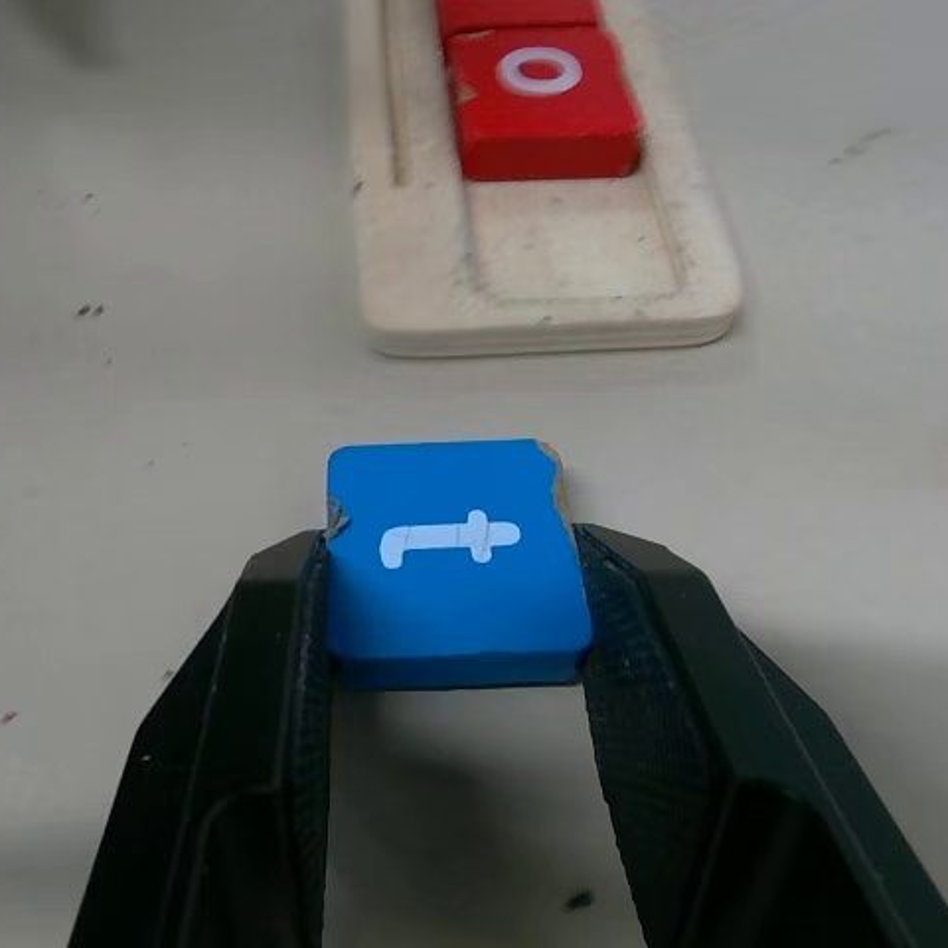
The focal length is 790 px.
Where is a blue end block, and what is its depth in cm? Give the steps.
Location: (457, 577)
Opposite edges: (453, 442), (461, 685)
Apparent size = √((461 − 453)² + (685 − 442)²) = 243 px
True size ≈ 3.0 cm
Depth = focal length × true size / apparent size = 790 × 3.0 / 243 = 9.8 cm
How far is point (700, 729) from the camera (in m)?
0.061
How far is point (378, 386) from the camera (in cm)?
11.6
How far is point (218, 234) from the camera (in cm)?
13.2
